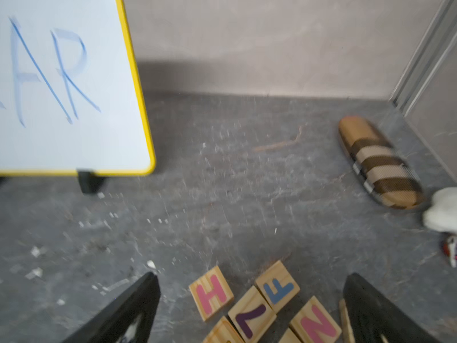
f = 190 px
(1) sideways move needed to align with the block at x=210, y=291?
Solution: Just about 0.040 meters to the left.
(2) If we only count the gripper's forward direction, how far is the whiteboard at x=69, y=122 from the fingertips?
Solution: Roughly 0.159 meters ahead of the tips.
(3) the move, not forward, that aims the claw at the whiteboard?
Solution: Just 0.218 meters to the left and 0.036 meters up.
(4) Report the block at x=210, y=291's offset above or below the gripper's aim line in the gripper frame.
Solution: You need 0.076 meters down.
